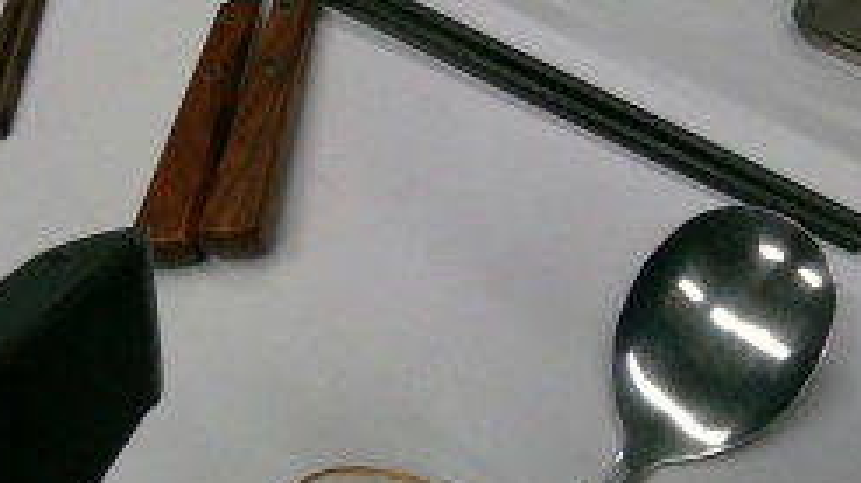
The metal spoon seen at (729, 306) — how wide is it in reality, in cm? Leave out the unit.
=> 3.4
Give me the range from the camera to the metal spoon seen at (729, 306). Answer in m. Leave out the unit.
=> 0.141
